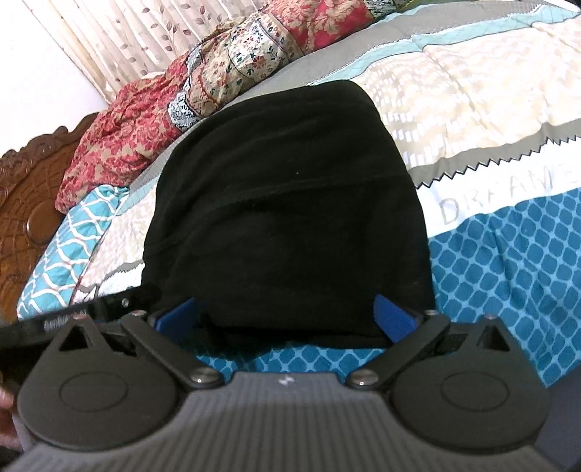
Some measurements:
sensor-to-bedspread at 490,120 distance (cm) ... 16.8
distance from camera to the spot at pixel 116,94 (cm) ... 127.6
